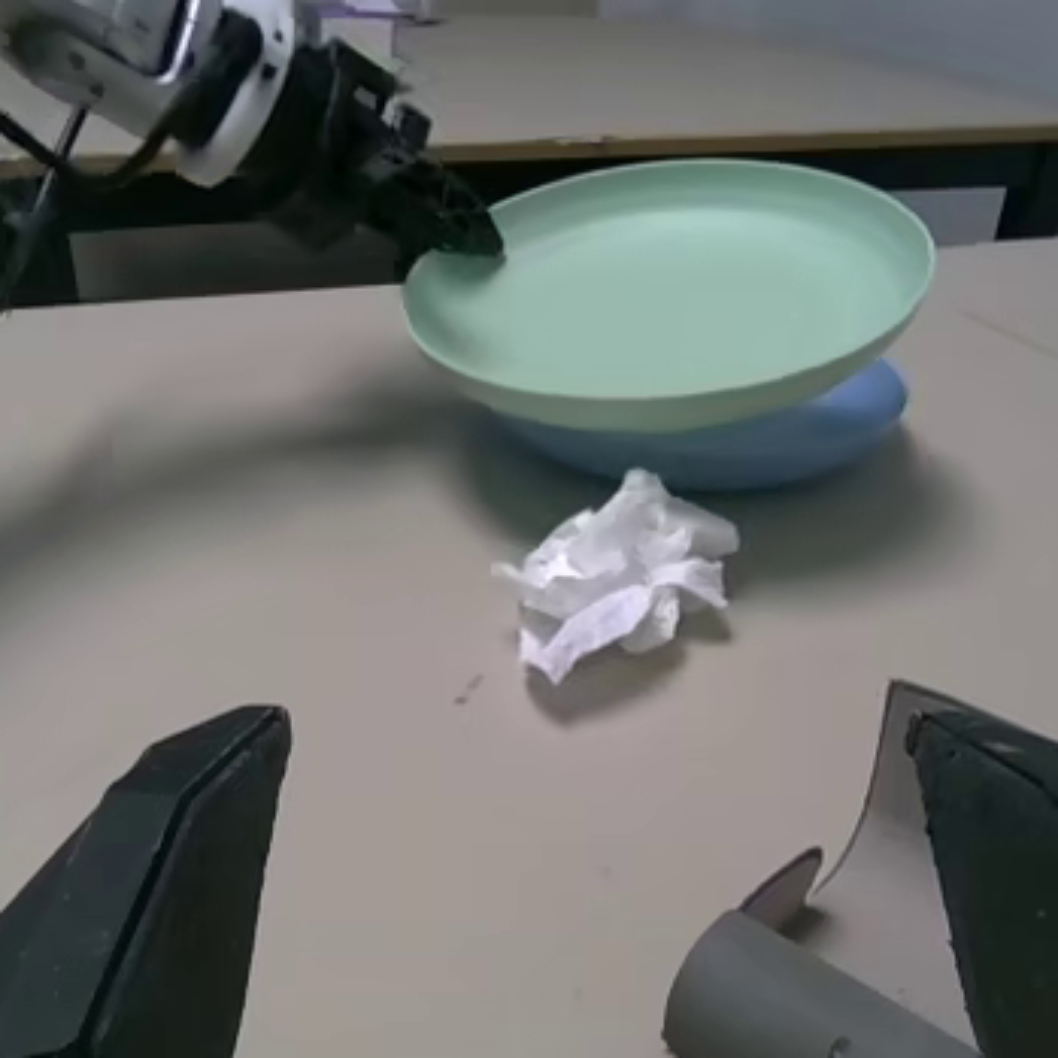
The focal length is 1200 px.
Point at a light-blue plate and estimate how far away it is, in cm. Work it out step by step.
Position in the image: (780, 438)
Edges: (559, 461), (901, 413)
Size in pixels = √((901 - 559)² + (461 - 413)²) = 345 px
True size ≈ 13.4 cm
Depth = focal length × true size / size in pixels = 1200 × 13.4 / 345 = 46.6 cm
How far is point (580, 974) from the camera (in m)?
0.256
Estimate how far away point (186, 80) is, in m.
0.398
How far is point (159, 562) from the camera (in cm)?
39.8
